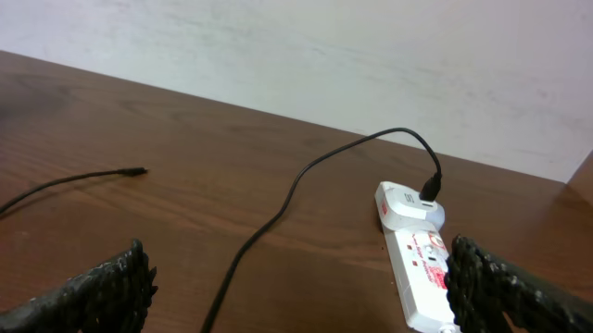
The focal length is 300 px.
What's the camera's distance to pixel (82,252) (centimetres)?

27.3

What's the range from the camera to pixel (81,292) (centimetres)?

6.7

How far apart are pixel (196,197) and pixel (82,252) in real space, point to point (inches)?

5.0

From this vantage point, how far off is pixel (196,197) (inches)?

14.3

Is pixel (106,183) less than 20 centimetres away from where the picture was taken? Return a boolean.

False

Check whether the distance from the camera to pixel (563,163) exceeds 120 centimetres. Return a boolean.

False

